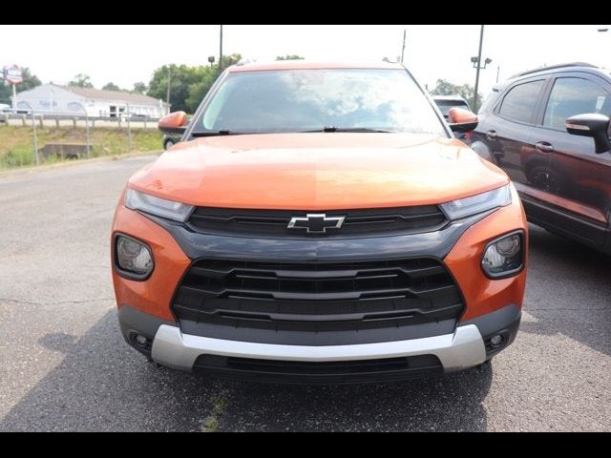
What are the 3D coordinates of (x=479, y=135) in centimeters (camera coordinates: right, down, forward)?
(201, -107, 588)

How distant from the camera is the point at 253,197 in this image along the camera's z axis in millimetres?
2084

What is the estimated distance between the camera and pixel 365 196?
2061mm

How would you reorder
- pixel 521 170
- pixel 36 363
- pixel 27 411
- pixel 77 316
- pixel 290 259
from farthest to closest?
pixel 521 170 → pixel 77 316 → pixel 36 363 → pixel 27 411 → pixel 290 259

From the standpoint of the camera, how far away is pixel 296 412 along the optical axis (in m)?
2.46

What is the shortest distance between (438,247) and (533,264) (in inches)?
127

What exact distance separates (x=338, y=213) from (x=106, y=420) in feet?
4.89

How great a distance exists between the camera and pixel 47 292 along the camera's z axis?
413 cm

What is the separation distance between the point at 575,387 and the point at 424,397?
823 mm

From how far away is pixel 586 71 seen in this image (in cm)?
455

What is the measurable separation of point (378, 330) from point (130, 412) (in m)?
1.31

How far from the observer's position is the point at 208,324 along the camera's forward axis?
6.82ft

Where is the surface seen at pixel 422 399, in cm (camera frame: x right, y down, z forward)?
(59, 85, 256)

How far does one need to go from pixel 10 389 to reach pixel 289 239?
5.95ft

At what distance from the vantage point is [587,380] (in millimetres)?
2762

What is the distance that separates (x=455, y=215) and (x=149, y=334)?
137cm

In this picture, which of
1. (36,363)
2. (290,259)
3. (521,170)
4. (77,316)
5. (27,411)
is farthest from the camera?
(521,170)

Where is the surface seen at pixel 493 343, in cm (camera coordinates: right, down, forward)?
(80, 49, 217)

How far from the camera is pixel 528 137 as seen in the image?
4941 mm

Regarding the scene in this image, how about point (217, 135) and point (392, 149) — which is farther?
point (217, 135)

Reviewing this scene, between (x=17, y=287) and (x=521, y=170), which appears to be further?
(x=521, y=170)

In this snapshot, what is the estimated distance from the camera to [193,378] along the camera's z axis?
2.77 meters
